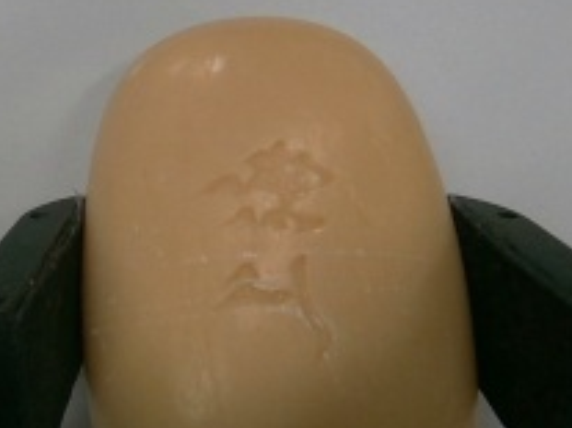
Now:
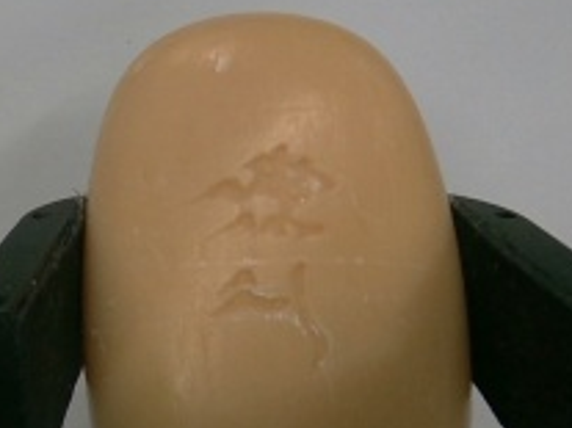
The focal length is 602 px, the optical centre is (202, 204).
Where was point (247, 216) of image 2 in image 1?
moved
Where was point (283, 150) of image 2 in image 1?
moved
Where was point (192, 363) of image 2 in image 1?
moved
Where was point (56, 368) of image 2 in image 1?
on the gripper
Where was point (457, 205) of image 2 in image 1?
on the gripper
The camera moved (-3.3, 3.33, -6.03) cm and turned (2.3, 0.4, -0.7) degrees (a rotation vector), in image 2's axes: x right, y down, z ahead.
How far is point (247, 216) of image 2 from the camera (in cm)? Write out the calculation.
Match in image 1: it moved, so can't triangulate
Estimated depth ≈ 7.7 cm
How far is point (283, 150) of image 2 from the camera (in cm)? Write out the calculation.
Match in image 1: it moved, so can't triangulate
Estimated depth ≈ 8.0 cm
